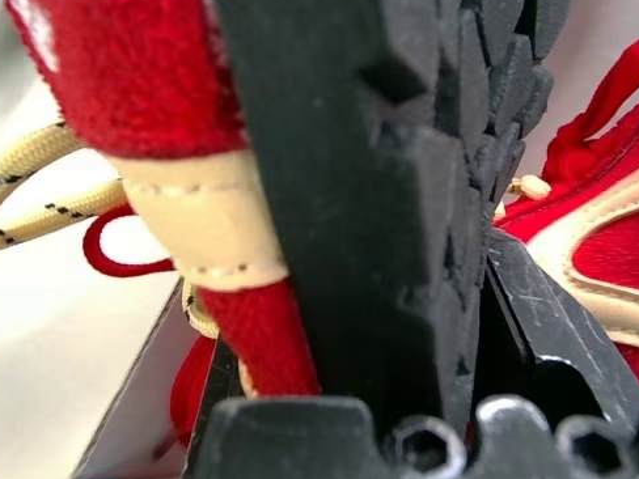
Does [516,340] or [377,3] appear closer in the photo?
[377,3]

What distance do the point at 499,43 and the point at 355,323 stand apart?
4.4 cm

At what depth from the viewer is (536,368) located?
0.208ft

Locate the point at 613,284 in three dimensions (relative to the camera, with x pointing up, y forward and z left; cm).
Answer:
(-0.8, 8.9, -5.2)

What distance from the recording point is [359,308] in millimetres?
61

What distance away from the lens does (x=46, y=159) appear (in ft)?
0.289

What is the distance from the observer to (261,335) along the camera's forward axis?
0.210 feet

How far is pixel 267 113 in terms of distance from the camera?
51mm

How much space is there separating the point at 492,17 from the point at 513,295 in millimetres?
38

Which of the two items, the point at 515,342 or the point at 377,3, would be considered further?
the point at 515,342

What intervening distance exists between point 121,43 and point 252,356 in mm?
39

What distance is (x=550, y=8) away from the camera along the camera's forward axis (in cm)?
7.6

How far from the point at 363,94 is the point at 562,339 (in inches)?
1.61

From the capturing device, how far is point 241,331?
0.064 metres

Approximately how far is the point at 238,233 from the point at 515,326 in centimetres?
3.7

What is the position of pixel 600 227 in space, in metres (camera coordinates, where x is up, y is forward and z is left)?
(0.002, 0.095, -0.053)

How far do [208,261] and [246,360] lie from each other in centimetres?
1.6

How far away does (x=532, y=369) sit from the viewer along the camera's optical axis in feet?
0.209

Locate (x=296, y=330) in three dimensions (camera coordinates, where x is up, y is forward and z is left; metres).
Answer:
(-0.011, 0.064, 0.003)

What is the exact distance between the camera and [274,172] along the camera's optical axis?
0.178ft
